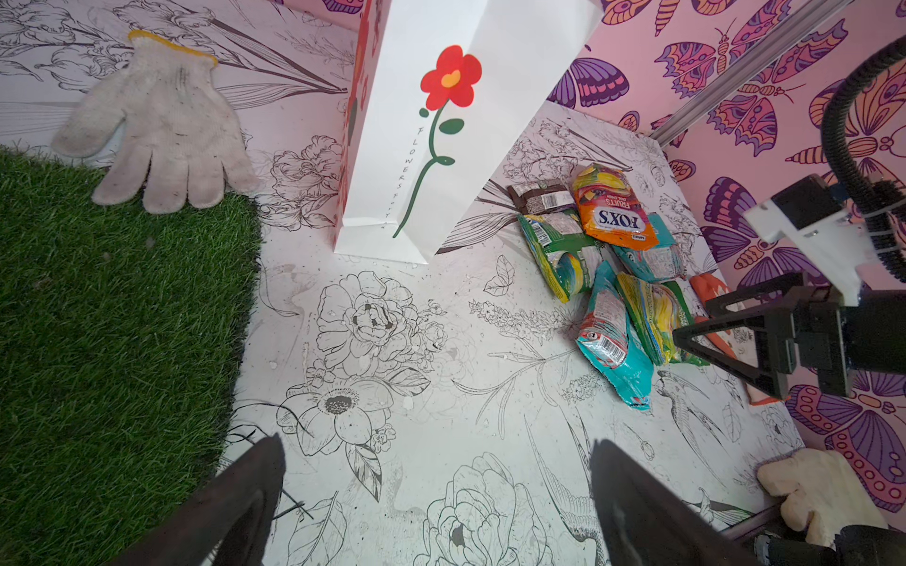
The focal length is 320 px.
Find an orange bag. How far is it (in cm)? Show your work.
Location: (615, 219)
Endpoints: (585, 169), (630, 248)
Size in the image = √((630 - 585)² + (248 - 169)²) = 91 px
Real size ≈ 14.5 cm
Distance from the camera = focal length × real size / size in the image = 320 × 14.5 / 91 = 51.0 cm
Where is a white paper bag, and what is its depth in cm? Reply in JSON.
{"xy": [460, 67], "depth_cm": 19.0}
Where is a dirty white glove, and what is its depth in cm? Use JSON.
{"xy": [184, 134], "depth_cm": 32.3}
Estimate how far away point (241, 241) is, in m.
0.30
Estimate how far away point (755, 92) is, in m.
0.68
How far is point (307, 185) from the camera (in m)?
0.36
